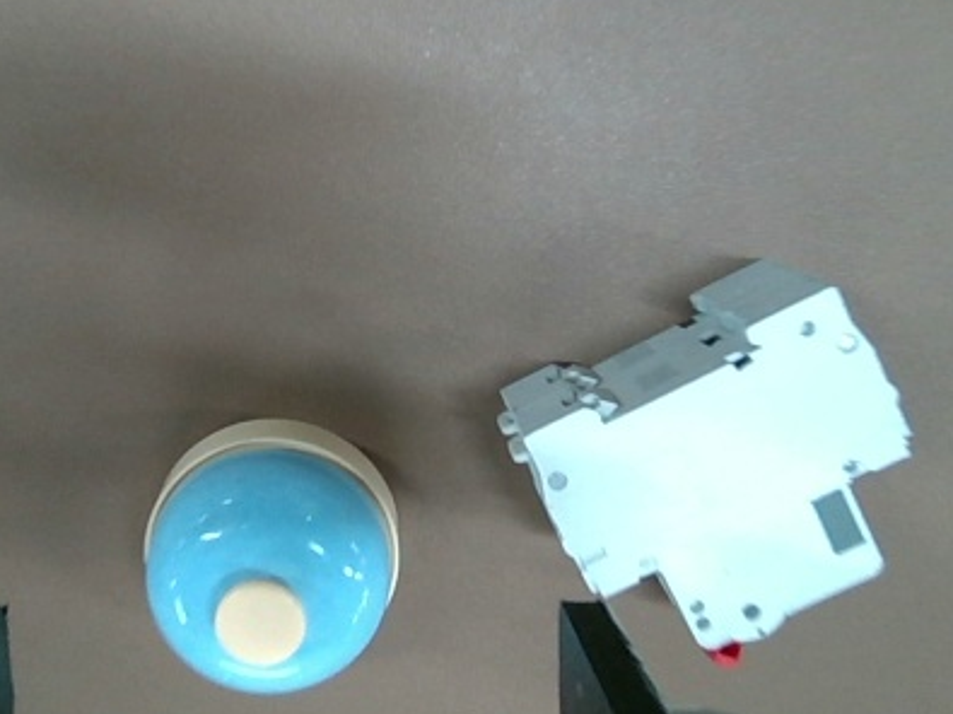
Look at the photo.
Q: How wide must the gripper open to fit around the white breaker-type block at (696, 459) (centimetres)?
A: 7.6 centimetres
